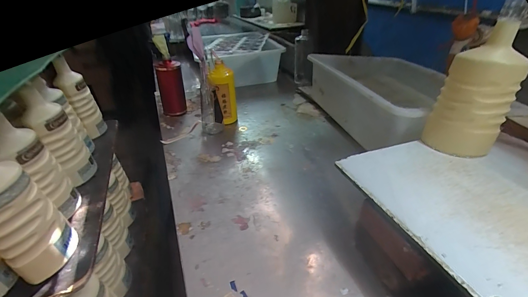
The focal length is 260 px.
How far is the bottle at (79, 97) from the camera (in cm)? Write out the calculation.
Edge pixels: (53, 59), (104, 132)
Actual size ≈ 22.5 cm
Size in pixels = √((104 − 53)² + (132 − 59)²) = 89 px
Distance from the camera = focal length × actual size ÷ size in pixels = 260 × 22.5 ÷ 89 = 65.7 cm
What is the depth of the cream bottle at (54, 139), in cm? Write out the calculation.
Edge pixels: (20, 88), (93, 176)
Actual size ≈ 22.9 cm
Size in pixels = √((93 − 20)² + (176 − 88)²) = 114 px
Distance from the camera = focal length × actual size ÷ size in pixels = 260 × 22.9 ÷ 114 = 52.2 cm
